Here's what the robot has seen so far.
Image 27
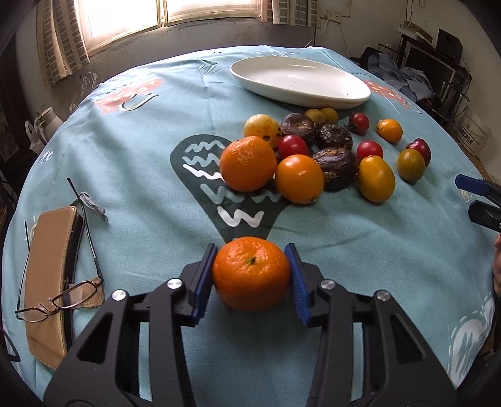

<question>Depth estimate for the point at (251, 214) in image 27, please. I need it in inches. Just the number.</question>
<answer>5.7</answer>
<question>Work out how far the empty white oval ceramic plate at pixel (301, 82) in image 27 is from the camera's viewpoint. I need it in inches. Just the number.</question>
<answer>12.1</answer>
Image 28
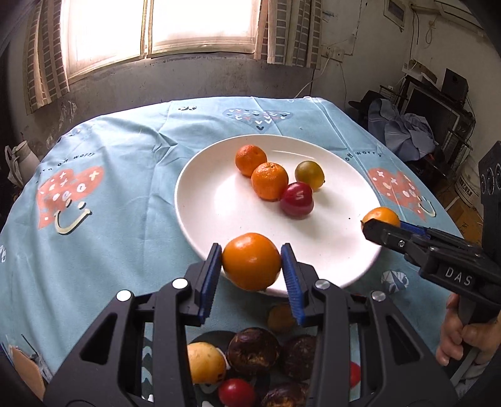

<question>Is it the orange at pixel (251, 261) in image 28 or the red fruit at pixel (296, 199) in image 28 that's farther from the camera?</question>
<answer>red fruit</answer>
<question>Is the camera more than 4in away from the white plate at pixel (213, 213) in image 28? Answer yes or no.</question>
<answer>Yes.</answer>
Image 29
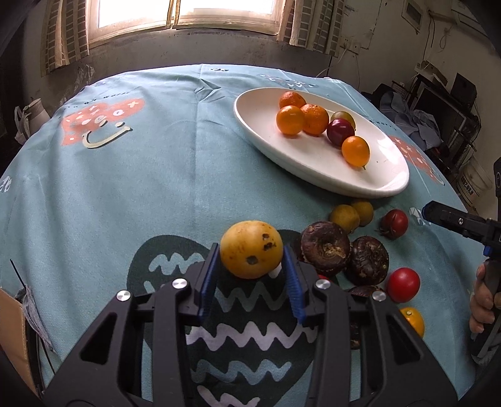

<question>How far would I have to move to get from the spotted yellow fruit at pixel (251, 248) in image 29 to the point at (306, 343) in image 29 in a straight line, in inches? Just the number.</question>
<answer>2.9</answer>
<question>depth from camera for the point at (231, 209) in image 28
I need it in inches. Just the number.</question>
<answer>8.8</answer>
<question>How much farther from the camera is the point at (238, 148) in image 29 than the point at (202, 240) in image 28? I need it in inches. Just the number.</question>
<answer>1.3</answer>
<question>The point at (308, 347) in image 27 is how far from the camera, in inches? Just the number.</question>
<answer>3.4</answer>
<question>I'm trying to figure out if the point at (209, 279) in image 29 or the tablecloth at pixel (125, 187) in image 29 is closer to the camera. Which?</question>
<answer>point at (209, 279) in image 29</answer>
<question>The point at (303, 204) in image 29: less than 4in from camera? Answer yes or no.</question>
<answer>No.</answer>
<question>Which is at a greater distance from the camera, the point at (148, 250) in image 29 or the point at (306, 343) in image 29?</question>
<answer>point at (148, 250) in image 29</answer>
